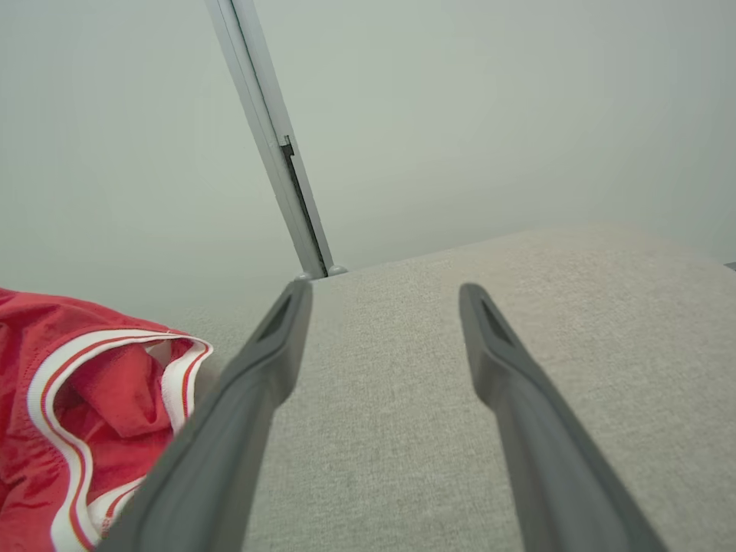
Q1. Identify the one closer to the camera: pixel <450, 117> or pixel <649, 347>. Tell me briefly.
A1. Pixel <649, 347>, by the look of it.

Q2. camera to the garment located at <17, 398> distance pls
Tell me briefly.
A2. Roughly 211 millimeters.

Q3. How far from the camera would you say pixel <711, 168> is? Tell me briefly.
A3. Close to 648 millimeters.

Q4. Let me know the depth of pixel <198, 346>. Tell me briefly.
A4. 301 millimeters from the camera.

